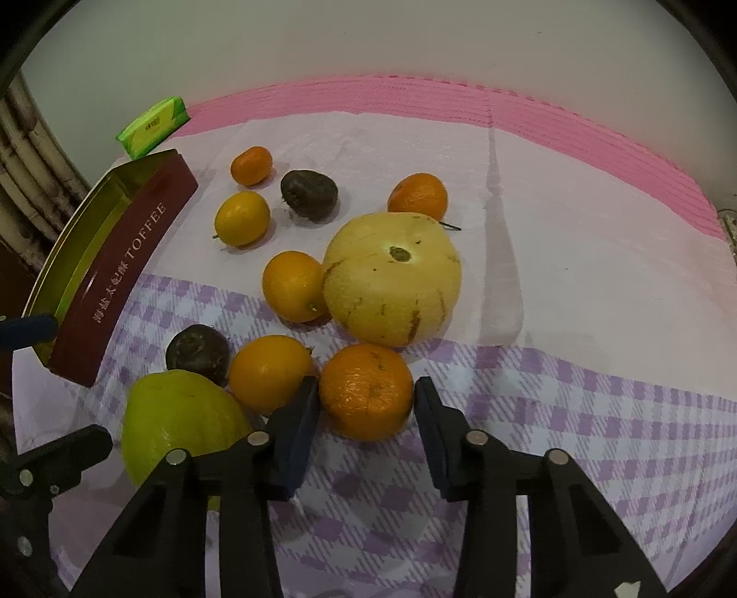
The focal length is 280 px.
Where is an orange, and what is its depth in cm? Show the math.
Location: (367, 381)
Endpoints: (319, 392), (412, 392)
Size in pixels = 412 - 319 = 93 px
Real size ≈ 3.6 cm
Distance = focal length * real size / size in pixels = 280 * 3.6 / 93 = 10.8 cm
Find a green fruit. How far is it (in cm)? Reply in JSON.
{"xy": [175, 407], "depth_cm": 7.8}
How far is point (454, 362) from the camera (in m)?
0.138
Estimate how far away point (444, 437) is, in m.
0.079
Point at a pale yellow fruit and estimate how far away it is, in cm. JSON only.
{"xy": [390, 268], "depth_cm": 11.1}
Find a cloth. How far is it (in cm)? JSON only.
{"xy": [597, 258], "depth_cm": 15.5}
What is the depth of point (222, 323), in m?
0.159
